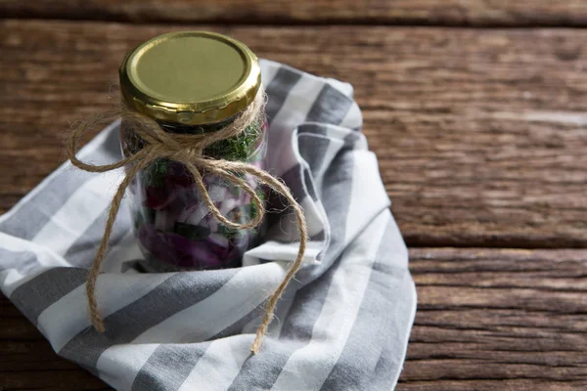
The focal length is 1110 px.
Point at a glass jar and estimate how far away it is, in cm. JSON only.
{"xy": [193, 108], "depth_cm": 49.9}
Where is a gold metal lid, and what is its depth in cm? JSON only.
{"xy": [190, 77], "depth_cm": 51.7}
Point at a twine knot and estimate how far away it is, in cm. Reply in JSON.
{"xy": [195, 167], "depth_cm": 50.8}
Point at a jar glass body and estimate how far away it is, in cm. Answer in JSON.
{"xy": [185, 208], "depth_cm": 54.1}
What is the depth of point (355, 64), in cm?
73.4
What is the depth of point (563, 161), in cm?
66.8
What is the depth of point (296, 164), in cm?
59.7
